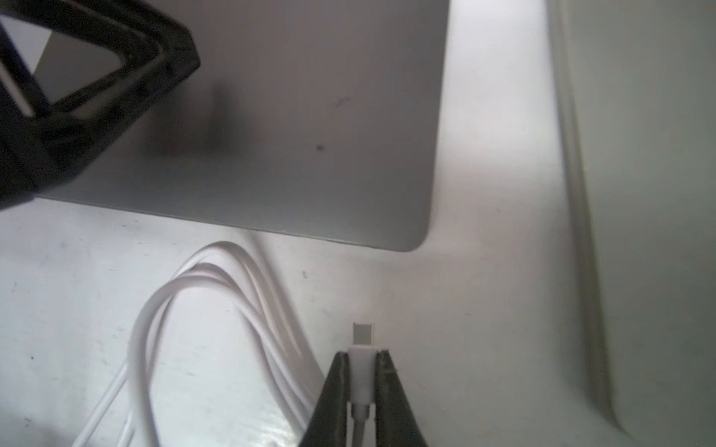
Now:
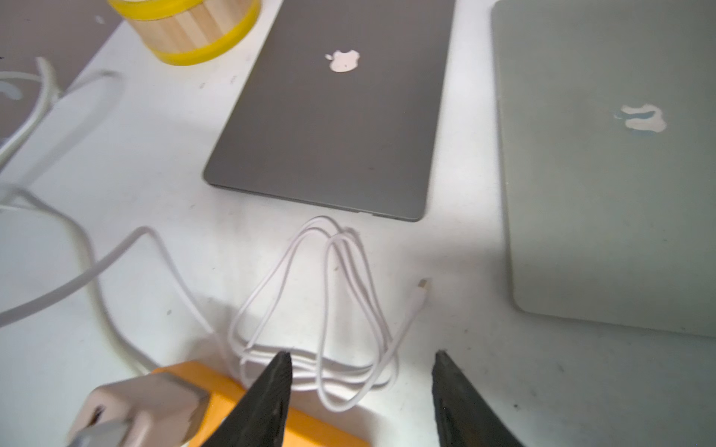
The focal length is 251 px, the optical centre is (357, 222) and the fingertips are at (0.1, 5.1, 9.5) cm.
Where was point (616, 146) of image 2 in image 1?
out of view
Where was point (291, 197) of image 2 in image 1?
[166, 214]
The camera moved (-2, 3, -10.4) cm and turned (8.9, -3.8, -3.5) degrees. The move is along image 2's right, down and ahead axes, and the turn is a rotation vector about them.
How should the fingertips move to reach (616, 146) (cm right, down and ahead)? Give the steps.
In image 1: out of view, so can't triangulate
Depth by eye ≈ 20.0 cm
Right of the camera ≈ 20.7 cm
Down from the camera ≈ -5.6 cm
Offset = (right, down, depth) - fingertips = (20.7, -5.6, 20.0) - (0.1, 5.1, 9.5) = (20.6, -10.7, 10.5) cm
Between the fingers? no
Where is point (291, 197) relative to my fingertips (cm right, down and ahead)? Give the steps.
In image 1: (166, 214)
Lens distortion: small
With the camera's turn undone = (166, 214) rotated by (-8.9, 3.8, 3.5) degrees = (190, 242)
Parallax in x = 190 - 291 = -101 px
Pixels from centre = 190 - 357 = -167 px
Depth = (focal length · move right - pixels from centre · move ahead) / parallax = (251 · (-2) - (-167) · (-10.4)) / (-101) = (-502 - 1736.8) / (-101) = -2238.8 / (-101) = 22.2 cm
Right of the camera ≈ -5.9 cm
Down from the camera ≈ -2.0 cm
Offset = (right, down, depth) - fingertips = (-5.9, -2.0, 22.2) - (0.1, 5.1, 9.5) = (-6.0, -7.1, 12.7) cm
Between the fingers? no
